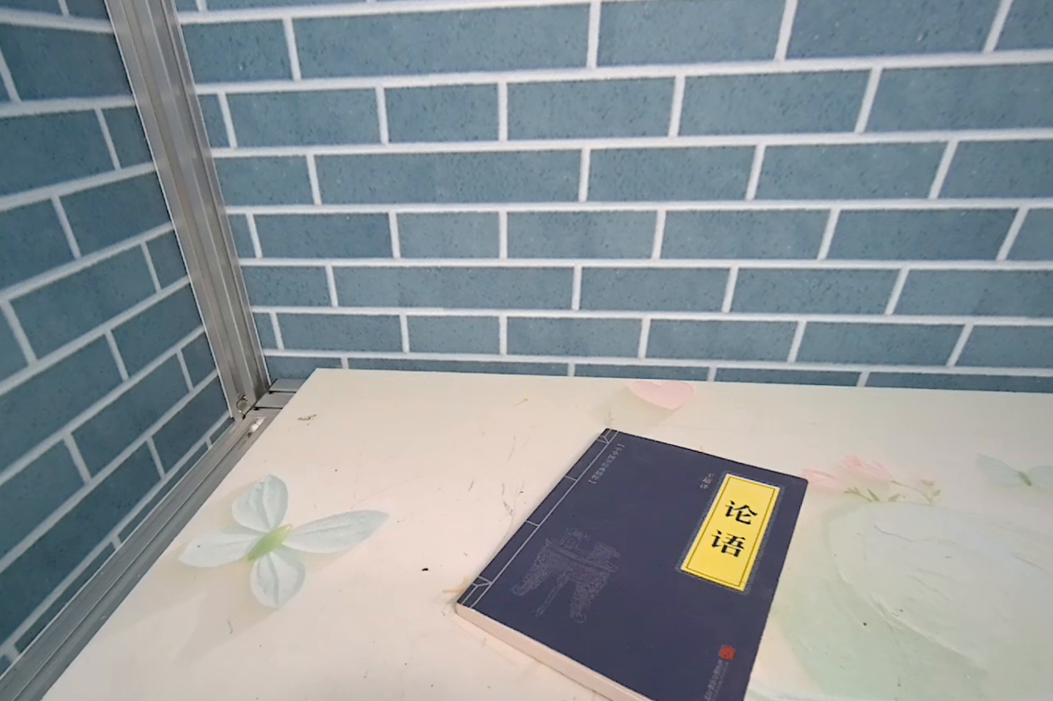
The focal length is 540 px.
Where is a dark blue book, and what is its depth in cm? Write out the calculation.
Location: (629, 585)
Edges: (544, 498), (764, 622)
Apparent size = sqrt((764 - 544)^2 + (622 - 498)^2) = 253 px
True size: about 12.7 cm
Depth = focal length * true size / apparent size = 540 * 12.7 / 253 = 27.1 cm
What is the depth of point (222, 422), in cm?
50.4
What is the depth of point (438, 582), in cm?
28.4
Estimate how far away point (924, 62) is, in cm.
35.7
